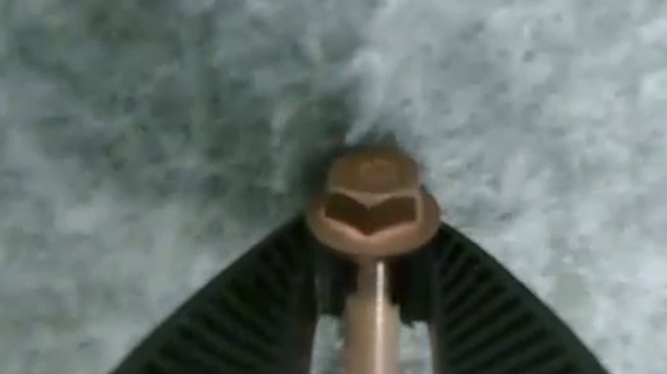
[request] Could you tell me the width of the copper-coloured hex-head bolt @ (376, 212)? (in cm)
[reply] 1.9 cm
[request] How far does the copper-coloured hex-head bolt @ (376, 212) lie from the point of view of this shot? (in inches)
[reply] 4.0 in
